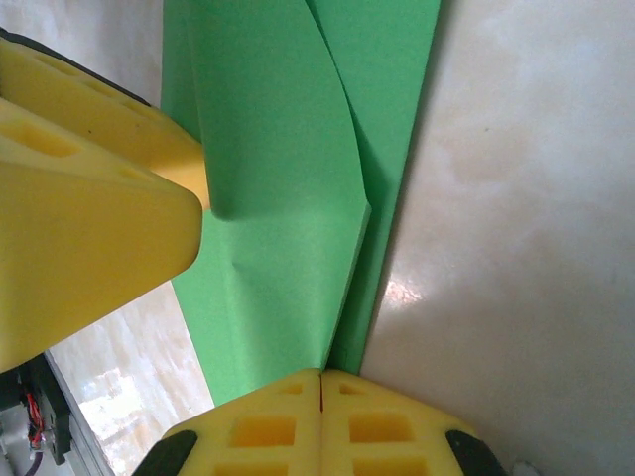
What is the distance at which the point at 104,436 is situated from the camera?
9.59 inches

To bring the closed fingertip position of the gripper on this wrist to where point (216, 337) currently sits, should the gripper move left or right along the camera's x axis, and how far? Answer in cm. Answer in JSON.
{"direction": "left", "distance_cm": 3.3}

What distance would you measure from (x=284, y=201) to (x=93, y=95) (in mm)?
59

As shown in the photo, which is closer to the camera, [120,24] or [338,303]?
[338,303]

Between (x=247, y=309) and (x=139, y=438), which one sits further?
(x=139, y=438)

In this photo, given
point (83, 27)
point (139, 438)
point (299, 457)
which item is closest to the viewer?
point (299, 457)

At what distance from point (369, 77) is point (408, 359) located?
0.178ft

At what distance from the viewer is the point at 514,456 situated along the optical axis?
0.215 feet

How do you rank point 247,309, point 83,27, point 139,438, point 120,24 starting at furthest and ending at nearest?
point 139,438 > point 83,27 > point 120,24 > point 247,309

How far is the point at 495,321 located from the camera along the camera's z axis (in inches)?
2.52

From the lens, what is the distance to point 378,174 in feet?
0.239

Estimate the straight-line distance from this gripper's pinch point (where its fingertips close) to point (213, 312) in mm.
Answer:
46

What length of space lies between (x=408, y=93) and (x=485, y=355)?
0.047 m

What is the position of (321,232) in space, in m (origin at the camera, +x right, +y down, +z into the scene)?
(0.001, -0.002, 0.082)

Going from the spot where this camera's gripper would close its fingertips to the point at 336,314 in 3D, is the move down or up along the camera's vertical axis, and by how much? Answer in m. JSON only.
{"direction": "up", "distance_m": 0.020}

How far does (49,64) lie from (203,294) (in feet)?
0.247

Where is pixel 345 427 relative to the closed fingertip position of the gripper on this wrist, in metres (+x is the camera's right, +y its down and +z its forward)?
(0.004, -0.004, -0.027)

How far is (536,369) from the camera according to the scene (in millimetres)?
61

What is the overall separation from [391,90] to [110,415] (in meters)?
0.244

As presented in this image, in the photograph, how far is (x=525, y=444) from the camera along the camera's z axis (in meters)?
0.064

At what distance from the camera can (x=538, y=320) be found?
59 mm

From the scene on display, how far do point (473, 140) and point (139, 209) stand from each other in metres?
0.056

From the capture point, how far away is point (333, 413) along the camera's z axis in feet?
0.229

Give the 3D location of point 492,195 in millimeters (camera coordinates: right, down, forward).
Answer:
(28, -7, 61)

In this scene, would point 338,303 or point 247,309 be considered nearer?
point 338,303

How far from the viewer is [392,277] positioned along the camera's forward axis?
77 mm

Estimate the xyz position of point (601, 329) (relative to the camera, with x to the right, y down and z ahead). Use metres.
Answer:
(0.040, 0.012, 0.054)
